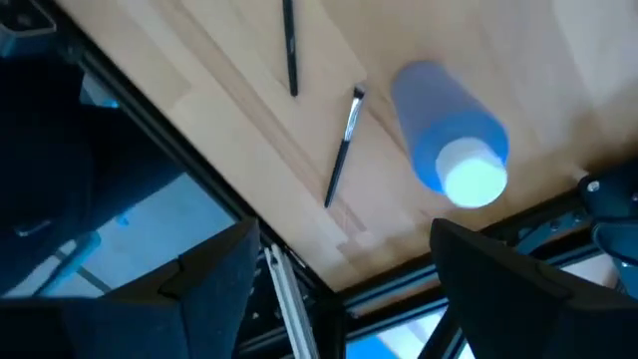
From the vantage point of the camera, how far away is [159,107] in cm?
32.3

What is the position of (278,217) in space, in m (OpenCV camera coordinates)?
(-0.045, 0.047, 0.374)

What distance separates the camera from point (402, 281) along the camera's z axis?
1.234 ft

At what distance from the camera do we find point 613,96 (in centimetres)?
26.9

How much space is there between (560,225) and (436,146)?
0.769ft

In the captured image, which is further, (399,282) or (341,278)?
(341,278)

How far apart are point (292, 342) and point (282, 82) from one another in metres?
0.275

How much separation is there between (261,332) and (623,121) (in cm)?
47.0

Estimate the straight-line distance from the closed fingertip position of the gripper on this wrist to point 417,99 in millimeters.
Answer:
134

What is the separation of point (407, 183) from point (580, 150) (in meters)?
0.158

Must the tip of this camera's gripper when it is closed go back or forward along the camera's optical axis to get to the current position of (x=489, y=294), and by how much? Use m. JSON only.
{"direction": "back", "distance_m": 0.033}

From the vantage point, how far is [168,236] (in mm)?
1466

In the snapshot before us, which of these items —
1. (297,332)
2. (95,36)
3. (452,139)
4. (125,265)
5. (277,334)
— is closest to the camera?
(452,139)

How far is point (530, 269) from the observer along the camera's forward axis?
6.9 centimetres

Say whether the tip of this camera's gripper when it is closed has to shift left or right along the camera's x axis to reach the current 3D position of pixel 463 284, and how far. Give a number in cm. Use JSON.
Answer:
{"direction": "right", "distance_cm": 2.9}

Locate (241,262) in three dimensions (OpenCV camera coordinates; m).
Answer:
(-0.021, 0.024, 0.090)

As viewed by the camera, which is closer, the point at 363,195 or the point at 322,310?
the point at 363,195

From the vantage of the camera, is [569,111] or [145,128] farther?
[145,128]

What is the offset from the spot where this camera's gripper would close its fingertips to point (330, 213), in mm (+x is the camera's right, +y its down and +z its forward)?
(4, 23, 253)

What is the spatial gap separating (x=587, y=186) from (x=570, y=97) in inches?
3.23

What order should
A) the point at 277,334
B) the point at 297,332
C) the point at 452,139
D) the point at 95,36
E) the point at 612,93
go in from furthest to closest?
the point at 277,334 > the point at 297,332 > the point at 95,36 > the point at 612,93 > the point at 452,139

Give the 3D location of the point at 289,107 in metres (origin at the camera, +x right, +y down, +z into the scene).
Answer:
(-0.027, -0.066, 0.307)

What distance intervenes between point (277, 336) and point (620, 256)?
0.398 metres

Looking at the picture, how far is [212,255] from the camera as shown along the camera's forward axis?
7.6cm

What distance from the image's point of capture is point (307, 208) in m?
0.363

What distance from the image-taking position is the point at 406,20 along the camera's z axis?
26.0 cm

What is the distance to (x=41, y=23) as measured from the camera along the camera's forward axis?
0.271m
